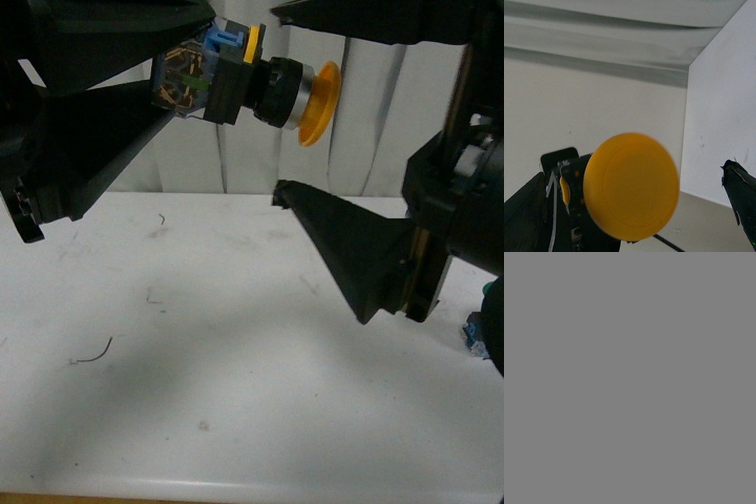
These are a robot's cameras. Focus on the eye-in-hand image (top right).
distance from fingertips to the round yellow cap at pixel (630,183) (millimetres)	21
